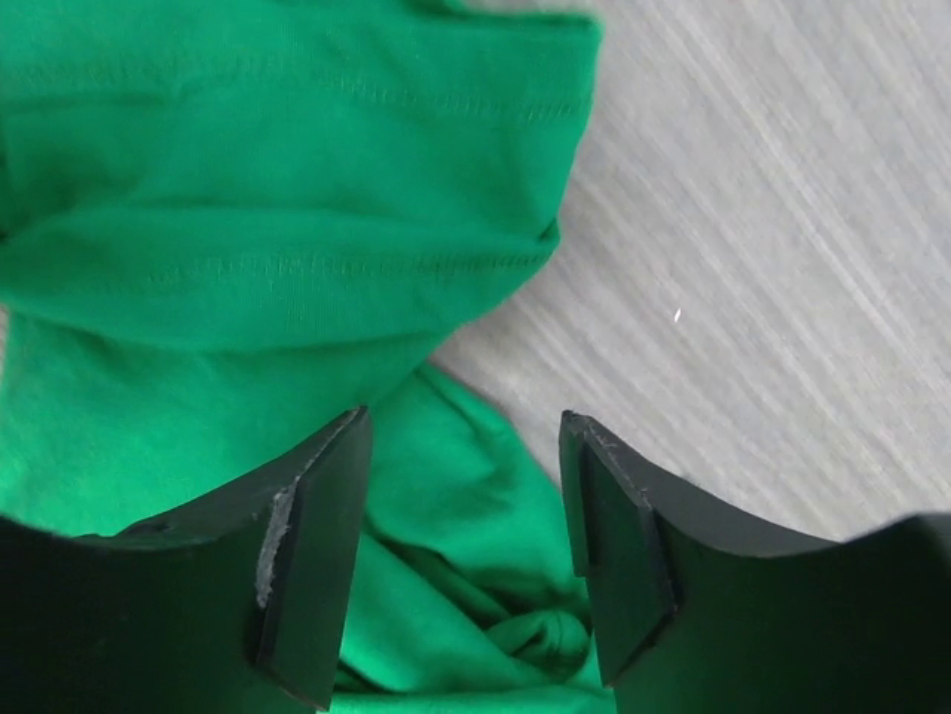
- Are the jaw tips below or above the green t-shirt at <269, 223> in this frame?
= below
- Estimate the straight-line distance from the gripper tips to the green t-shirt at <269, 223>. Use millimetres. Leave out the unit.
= 67
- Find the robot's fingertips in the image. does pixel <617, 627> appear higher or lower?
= lower
